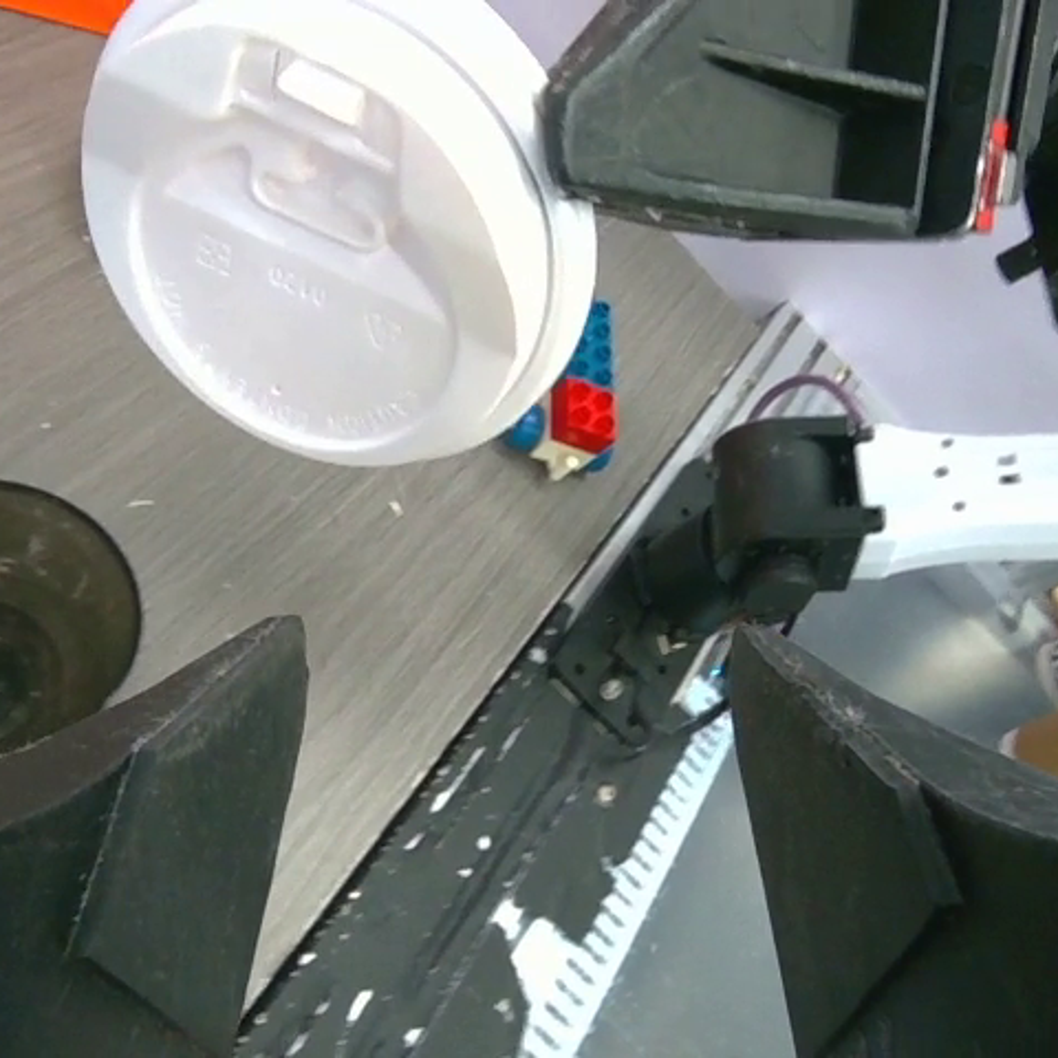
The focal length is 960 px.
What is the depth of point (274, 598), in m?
0.435
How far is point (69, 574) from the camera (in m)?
0.329
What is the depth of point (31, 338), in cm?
41.9
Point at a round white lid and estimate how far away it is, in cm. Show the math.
Pixel: (347, 243)
Opposite edges: (91, 232), (594, 232)
Size in pixels = 594 − 91 = 503 px
Physical size ≈ 8.5 cm
Distance = focal length × physical size / size in pixels = 960 × 8.5 / 503 = 16.2 cm
